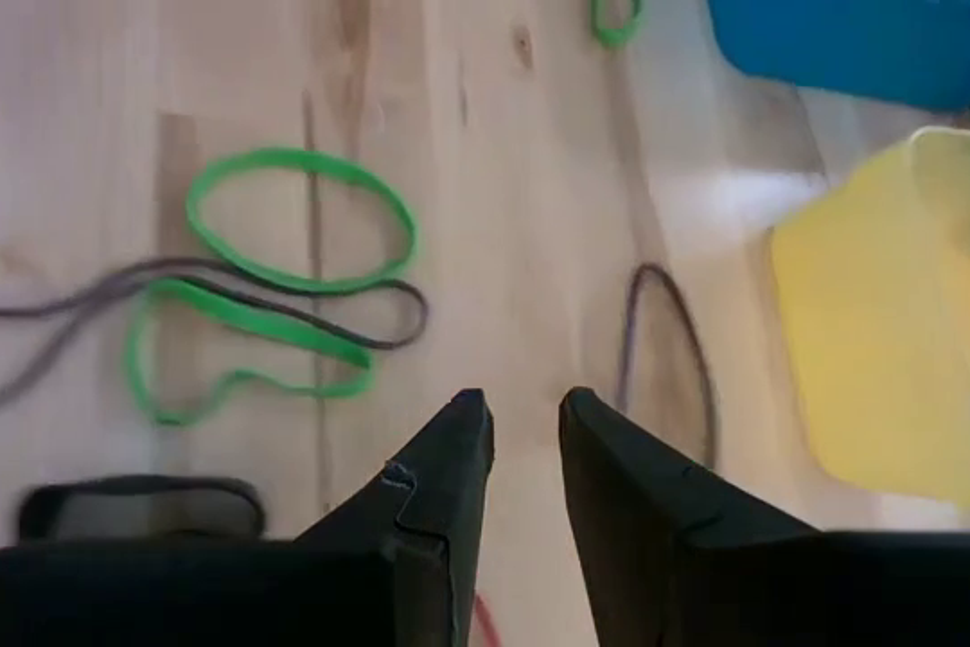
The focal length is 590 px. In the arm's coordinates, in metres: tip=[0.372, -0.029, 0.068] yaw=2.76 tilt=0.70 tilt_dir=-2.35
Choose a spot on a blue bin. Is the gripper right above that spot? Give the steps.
Blue bin: at (936, 54)
Where the gripper would land: (432, 444)
Offset right in the picture ~ 0.214 m
Offset up in the picture ~ 0.169 m
Picture right, in the arm's axes = (cos(yaw), sin(yaw)) = (cos(2.76), sin(2.76)) = (-0.928, 0.372)
Picture up, in the arm's axes = (-sin(yaw), cos(yaw)) = (-0.372, -0.928)
Move = offset right * picture right + offset up * picture up = 0.214 * (-0.928, 0.372) + 0.169 * (-0.372, -0.928) = (-0.261, -0.077) m
Goal = tip + move = (0.372, -0.029) + (-0.261, -0.077) = (0.111, -0.106) m
Distance to move = sqrt((-0.261)**2 + (-0.077)**2) = 0.272 m
Lined up (within 0.02 m)? 0.272 >= 0.02, so no
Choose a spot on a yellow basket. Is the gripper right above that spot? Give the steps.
Yellow basket: at (920, 367)
Where the gripper would land: (432, 444)
Offset right in the picture ~ 0.144 m
Offset up in the picture ~ 0.023 m
Picture right, in the arm's axes = (cos(yaw), sin(yaw)) = (cos(2.76), sin(2.76)) = (-0.928, 0.372)
Picture up, in the arm's axes = (-sin(yaw), cos(yaw)) = (-0.372, -0.928)
Move = offset right * picture right + offset up * picture up = 0.144 * (-0.928, 0.372) + 0.023 * (-0.372, -0.928) = (-0.142, 0.032) m
Goal = tip + move = (0.372, -0.029) + (-0.142, 0.032) = (0.230, 0.003) m
Distance to move = sqrt((-0.142)**2 + 0.032**2) = 0.146 m
Lined up (within 0.02 m)? 0.146 >= 0.02, so no
